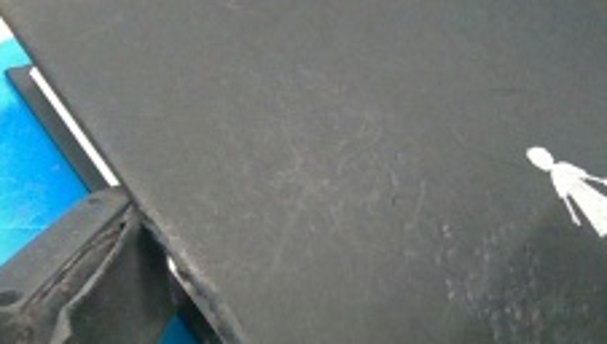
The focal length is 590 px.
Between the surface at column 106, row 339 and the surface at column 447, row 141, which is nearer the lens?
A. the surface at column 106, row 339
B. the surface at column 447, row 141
A
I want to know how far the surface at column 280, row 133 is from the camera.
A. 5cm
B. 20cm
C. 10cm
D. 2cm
C
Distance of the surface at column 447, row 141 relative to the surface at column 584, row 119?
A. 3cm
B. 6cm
A
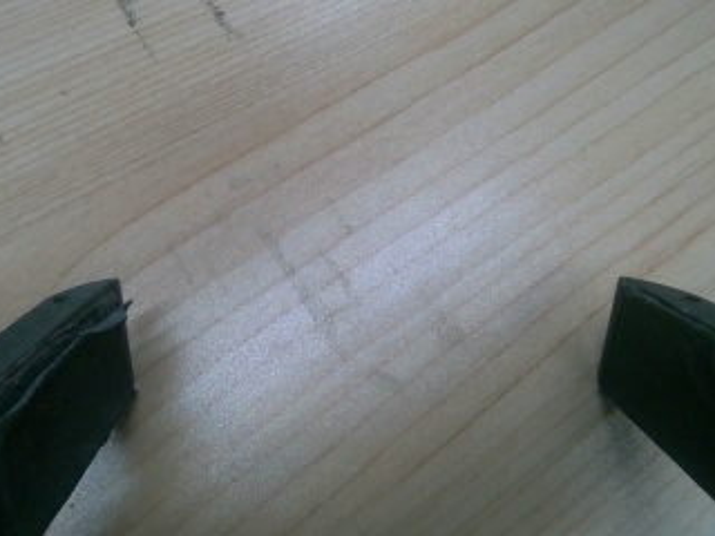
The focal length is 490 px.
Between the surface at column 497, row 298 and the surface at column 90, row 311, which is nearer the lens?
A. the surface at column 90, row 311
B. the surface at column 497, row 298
A
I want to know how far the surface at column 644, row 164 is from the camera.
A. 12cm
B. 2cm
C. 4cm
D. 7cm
A
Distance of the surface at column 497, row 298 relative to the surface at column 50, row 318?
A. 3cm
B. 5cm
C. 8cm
C
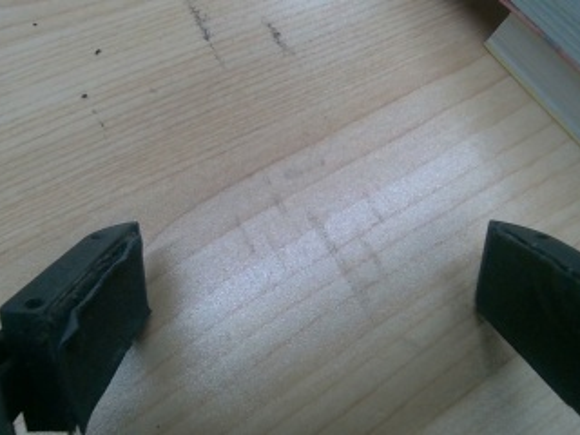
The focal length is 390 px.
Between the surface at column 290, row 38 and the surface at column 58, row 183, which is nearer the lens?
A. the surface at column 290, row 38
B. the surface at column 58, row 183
B
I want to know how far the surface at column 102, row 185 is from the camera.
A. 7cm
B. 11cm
B
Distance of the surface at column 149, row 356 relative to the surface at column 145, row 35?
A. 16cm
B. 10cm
B
